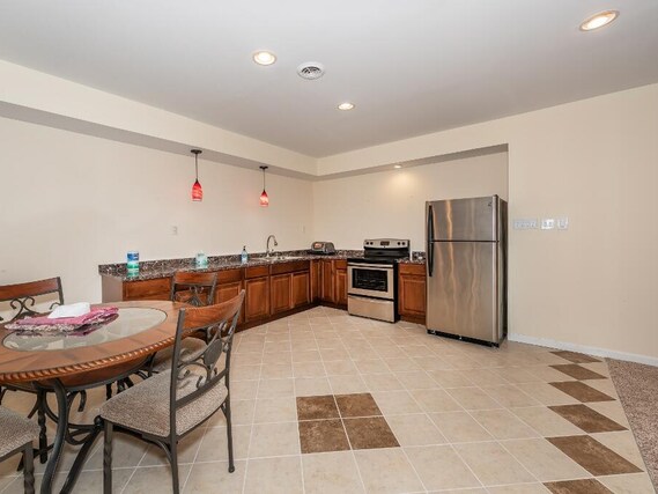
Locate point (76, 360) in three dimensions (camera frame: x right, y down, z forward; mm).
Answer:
(-1012, 454, 1195)

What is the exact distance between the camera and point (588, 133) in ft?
10.6

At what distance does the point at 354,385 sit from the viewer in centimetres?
258

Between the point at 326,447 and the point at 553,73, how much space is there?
3338 mm

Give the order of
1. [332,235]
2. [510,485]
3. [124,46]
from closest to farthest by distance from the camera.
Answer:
[510,485]
[124,46]
[332,235]

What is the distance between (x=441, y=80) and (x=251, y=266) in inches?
114

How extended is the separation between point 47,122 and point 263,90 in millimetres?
1927

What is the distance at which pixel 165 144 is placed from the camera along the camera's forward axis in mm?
3356

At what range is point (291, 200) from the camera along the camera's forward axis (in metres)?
5.51

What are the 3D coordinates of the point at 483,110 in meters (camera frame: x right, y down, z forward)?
(1.65, -1.46, 3.41)

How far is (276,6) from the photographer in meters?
1.78

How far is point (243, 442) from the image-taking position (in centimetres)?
188

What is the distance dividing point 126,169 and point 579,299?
499cm

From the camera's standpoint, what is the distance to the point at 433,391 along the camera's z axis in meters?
2.49

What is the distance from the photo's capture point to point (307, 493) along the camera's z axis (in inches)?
59.9

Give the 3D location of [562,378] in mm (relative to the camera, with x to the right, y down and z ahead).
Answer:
(1958, 1112, 2719)

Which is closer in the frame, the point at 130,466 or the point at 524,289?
the point at 130,466

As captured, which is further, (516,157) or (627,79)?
(516,157)

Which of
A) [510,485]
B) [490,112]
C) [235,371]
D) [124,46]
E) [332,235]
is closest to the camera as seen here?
[510,485]

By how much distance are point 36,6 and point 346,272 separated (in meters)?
4.14

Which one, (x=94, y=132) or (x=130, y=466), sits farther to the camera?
(x=94, y=132)

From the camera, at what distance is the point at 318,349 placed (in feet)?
11.0

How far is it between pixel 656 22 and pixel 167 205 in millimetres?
4470
